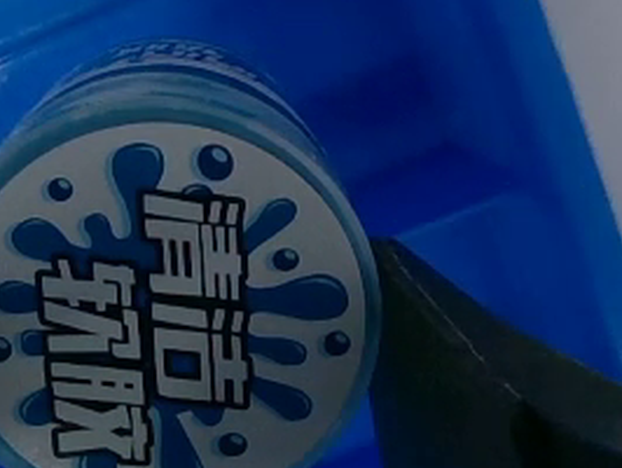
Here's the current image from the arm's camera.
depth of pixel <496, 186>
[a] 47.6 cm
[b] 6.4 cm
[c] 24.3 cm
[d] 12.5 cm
c
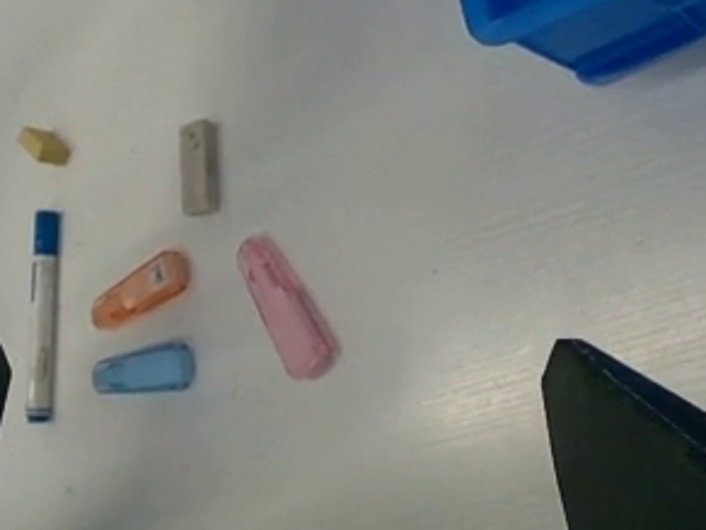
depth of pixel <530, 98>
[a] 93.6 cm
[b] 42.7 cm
b
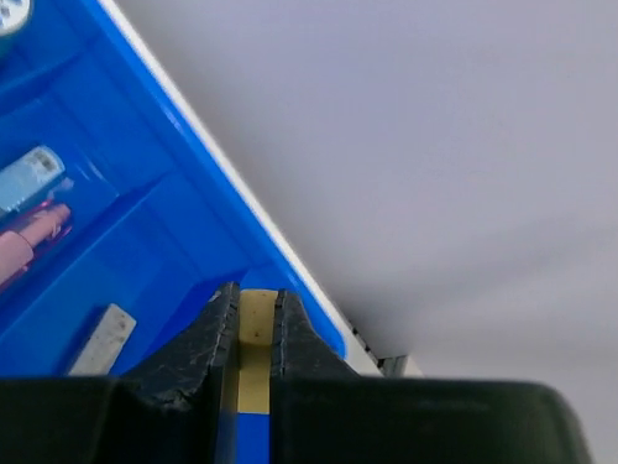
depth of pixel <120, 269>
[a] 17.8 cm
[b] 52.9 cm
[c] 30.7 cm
c
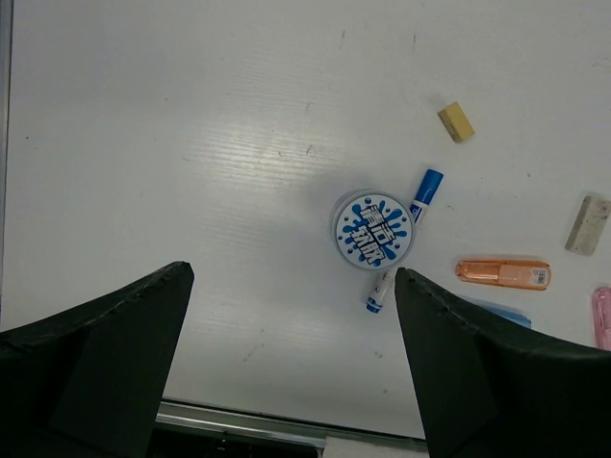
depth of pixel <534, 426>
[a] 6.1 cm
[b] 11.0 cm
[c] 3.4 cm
a
